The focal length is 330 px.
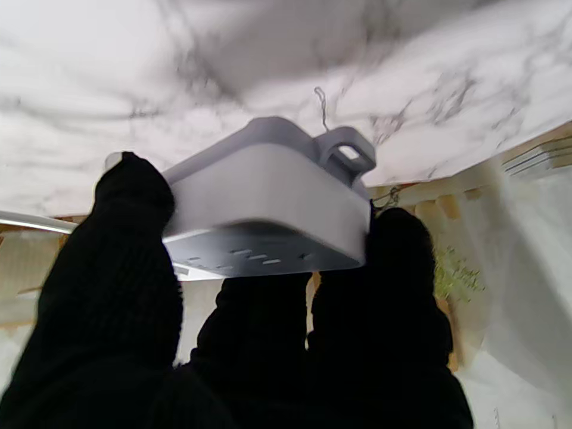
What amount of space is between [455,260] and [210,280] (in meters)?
0.514

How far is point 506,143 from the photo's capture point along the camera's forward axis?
0.343m

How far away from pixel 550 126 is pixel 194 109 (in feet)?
1.009

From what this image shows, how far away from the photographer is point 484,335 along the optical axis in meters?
0.658

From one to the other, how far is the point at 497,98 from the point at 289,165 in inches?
8.63

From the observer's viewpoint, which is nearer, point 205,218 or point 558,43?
point 205,218

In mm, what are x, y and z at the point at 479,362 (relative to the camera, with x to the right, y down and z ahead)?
(373, 287, 644)

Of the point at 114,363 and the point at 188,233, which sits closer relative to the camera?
the point at 114,363

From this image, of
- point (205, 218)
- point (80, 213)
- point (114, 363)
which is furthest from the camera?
point (80, 213)

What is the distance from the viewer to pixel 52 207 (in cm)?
36.3

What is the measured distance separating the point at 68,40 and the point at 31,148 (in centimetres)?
12.5

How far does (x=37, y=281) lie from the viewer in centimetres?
57.2

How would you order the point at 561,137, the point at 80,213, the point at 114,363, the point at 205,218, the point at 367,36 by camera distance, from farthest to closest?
1. the point at 561,137
2. the point at 80,213
3. the point at 367,36
4. the point at 205,218
5. the point at 114,363

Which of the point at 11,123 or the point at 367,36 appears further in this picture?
the point at 11,123

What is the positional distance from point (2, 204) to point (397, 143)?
408 mm

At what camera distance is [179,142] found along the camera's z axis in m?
0.233

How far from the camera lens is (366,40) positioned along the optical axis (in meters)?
0.151

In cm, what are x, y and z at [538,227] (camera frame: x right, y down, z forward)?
(55.3, 3.1, 75.3)

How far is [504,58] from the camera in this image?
0.182 meters

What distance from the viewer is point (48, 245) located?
59.9cm

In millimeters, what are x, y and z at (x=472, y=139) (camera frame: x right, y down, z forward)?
(170, -68, 315)

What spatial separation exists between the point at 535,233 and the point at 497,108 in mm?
650

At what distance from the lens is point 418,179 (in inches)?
18.52
